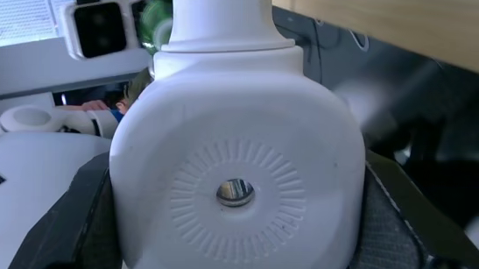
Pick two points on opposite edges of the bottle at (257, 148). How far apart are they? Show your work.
Actual span ≈ 5.4 cm
Edges: (111, 148), (363, 148)
Apparent span = 363 - 111 = 252 px
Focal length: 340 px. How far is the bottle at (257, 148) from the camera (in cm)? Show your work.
Distance = focal length · actual span / apparent span = 340 · 5.4 / 252 = 7.3 cm
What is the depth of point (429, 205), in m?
0.064
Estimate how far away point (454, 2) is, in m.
0.262
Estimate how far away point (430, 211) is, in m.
0.063
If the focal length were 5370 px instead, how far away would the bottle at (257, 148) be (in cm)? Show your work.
Distance = focal length · actual span / apparent span = 5370 · 5.4 / 252 = 115.1 cm
